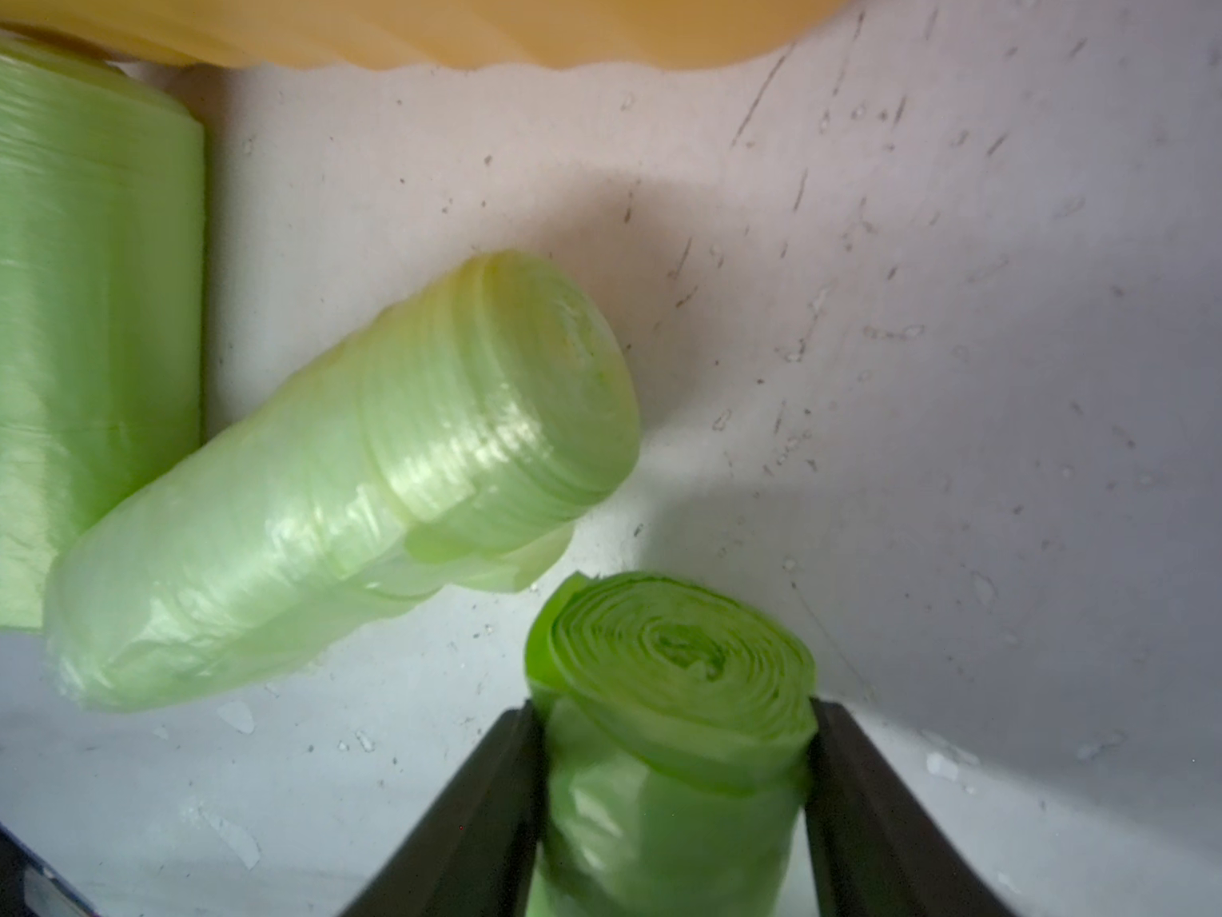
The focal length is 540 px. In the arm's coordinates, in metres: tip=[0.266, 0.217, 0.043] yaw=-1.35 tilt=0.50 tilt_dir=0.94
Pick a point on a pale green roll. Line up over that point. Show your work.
Pale green roll: pixel (413, 471)
Going straight down, the gripper lands at: (671, 736)
Error right in the picture ≈ -0.037 m
Error up in the picture ≈ 0.045 m
Picture right, in the arm's axes = (cos(yaw), sin(yaw)) = (cos(-1.35), sin(-1.35)) = (0.219, -0.976)
Picture up, in the arm's axes = (-sin(yaw), cos(yaw)) = (0.976, 0.219)
Move = error right × picture right + error up × picture up = -0.037 × (0.219, -0.976) + 0.045 × (0.976, 0.219) = (0.036, 0.046) m
Target = tip + move = (0.266, 0.217) + (0.036, 0.046) = (0.302, 0.263) m
Distance to move = √(0.036² + 0.046²) = 0.058 m
Already lined up (within 0.02 m)? 0.058 ≥ 0.02, so no
